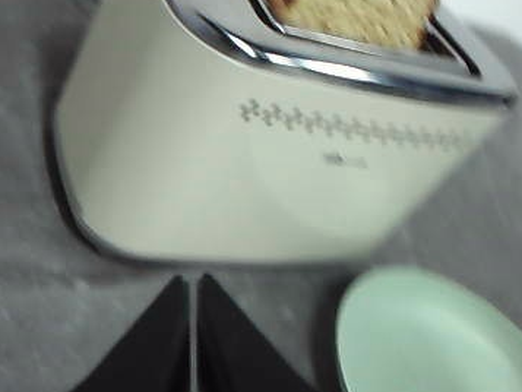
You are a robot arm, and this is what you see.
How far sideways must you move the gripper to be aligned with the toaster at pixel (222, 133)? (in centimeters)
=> 1.4 cm to the right
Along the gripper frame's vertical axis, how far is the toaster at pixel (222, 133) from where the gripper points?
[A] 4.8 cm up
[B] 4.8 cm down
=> [B]
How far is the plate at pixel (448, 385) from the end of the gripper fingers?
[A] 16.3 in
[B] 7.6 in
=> [A]
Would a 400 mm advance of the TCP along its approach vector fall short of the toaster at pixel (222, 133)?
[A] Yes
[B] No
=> [B]
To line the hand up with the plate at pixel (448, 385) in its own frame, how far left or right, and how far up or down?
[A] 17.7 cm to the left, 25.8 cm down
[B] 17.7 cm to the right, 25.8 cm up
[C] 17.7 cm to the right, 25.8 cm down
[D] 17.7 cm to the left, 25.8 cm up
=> [C]
